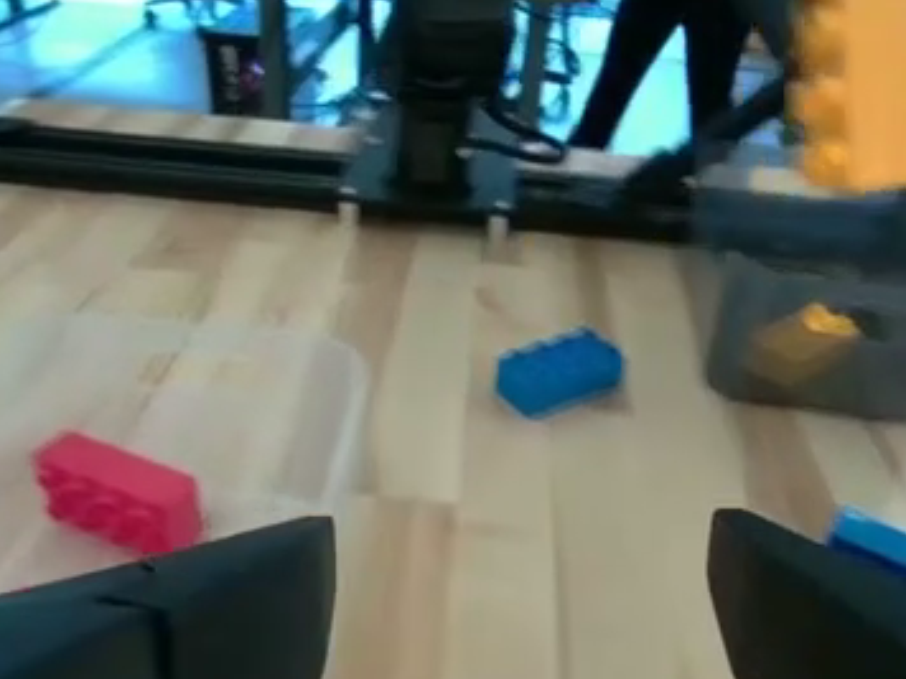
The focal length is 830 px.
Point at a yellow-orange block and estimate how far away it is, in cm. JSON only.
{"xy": [858, 95], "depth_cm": 19.9}
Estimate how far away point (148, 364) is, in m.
0.44
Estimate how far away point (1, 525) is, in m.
0.34
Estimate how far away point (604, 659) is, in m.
0.31
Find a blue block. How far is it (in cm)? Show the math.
Location: (558, 372)
Endpoints: (497, 393), (616, 354)
Size in pixels = sqrt((616 - 497)^2 + (393 - 354)^2) = 125 px
Real size: about 6.8 cm
Distance from the camera = focal length * real size / size in pixels = 830 * 6.8 / 125 = 45.2 cm
